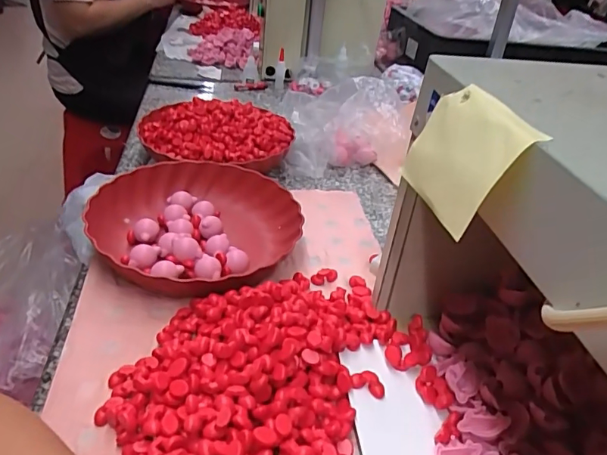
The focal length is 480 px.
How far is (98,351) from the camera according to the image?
1.478 feet

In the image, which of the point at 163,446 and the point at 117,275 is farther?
the point at 117,275

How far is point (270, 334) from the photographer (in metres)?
0.408

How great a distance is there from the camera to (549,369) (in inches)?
15.72

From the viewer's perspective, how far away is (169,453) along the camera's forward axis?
0.345m

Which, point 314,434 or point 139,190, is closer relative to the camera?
point 314,434

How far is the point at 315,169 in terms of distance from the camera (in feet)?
2.522

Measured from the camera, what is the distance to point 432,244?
423 mm

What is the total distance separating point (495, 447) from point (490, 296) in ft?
0.482

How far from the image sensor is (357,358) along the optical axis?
0.452 metres

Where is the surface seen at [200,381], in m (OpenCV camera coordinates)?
(-0.084, 0.126, 0.392)

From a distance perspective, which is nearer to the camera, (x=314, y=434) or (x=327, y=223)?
(x=314, y=434)

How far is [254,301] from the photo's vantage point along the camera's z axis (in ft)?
1.491

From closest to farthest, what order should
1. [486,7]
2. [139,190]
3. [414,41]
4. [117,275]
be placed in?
[117,275] < [139,190] < [486,7] < [414,41]

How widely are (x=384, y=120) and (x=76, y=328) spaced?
533mm

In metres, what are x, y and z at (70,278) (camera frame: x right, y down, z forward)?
(-0.574, 0.126, 1.180)

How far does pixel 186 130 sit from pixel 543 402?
58.5cm

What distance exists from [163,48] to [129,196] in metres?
0.873

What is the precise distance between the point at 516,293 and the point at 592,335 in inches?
10.91

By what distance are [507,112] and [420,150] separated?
68 millimetres

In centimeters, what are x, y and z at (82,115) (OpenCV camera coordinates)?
(-68.7, -35.0, 149.4)

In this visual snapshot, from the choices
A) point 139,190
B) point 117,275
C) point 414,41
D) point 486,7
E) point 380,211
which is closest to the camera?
point 117,275

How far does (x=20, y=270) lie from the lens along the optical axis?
1.183 meters
